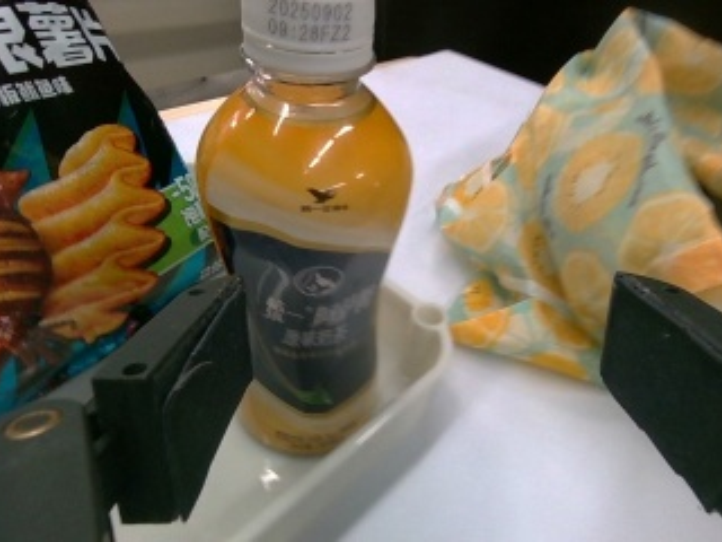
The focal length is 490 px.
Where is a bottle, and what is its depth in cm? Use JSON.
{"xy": [303, 161], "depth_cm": 11.9}
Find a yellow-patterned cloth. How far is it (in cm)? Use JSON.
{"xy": [668, 127], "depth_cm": 21.0}
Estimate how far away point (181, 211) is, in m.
0.221
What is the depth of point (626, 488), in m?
0.207
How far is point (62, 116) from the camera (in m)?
0.180
